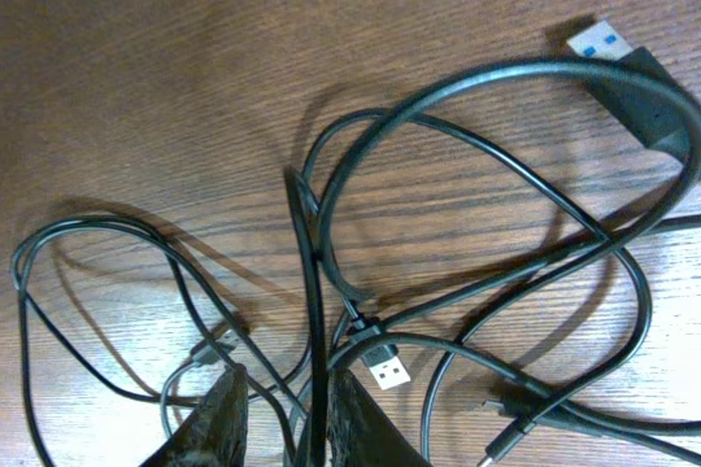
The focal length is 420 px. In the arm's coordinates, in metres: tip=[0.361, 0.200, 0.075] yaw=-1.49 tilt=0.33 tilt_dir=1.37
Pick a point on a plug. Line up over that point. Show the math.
Plug: at (381, 358)
Going straight down, the gripper lands at: (358, 253)
Error right in the image ≈ 0.013 m
Error up in the image ≈ -0.044 m
Image right, in the arm's axes = (cos(yaw), sin(yaw)) = (cos(-1.49), sin(-1.49)) = (0.081, -0.997)
Image up, in the arm's axes = (-sin(yaw), cos(yaw)) = (0.997, 0.081)
Move = error right * image right + error up * image up = 0.013 * (0.081, -0.997) + (-0.044) * (0.997, 0.081) = (-0.043, -0.017) m
Target = tip + move = (0.361, 0.200) + (-0.043, -0.017) = (0.318, 0.183) m
Length of the move = sqrt((-0.043)^2 + (-0.017)^2) = 0.046 m
Already lined up (within 0.02 m)? 0.046 >= 0.02, so no
